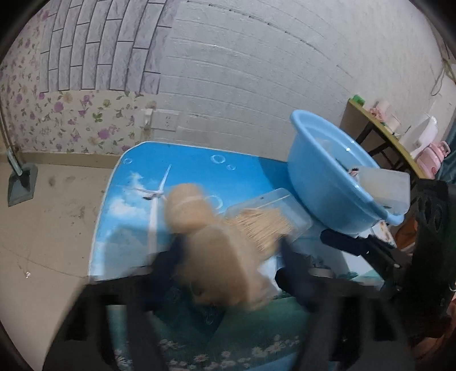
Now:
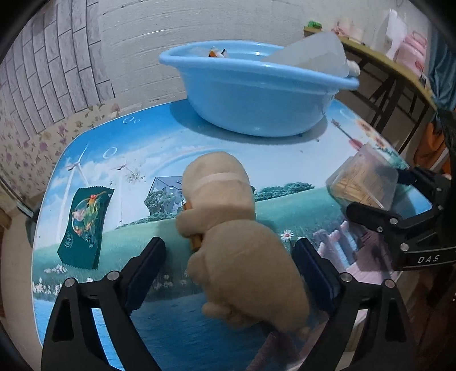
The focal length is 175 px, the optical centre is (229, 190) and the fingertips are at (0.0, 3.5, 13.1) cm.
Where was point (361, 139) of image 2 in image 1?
[379, 235]
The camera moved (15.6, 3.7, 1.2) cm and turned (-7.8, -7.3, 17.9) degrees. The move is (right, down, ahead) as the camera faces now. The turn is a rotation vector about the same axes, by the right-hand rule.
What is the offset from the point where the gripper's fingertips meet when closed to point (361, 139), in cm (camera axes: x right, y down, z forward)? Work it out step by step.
Match in image 1: (379, 235)
Lens distortion: too large to triangulate
Estimated depth ≈ 22.2 cm
Right of the camera ≈ 22.3 cm
Down from the camera ≈ -8.6 cm
Offset = (right, down, depth) − fingertips = (22.3, -8.6, 22.2) − (0.0, 3.5, 13.1) = (22.3, -12.1, 9.1) cm
Between the fingers? no
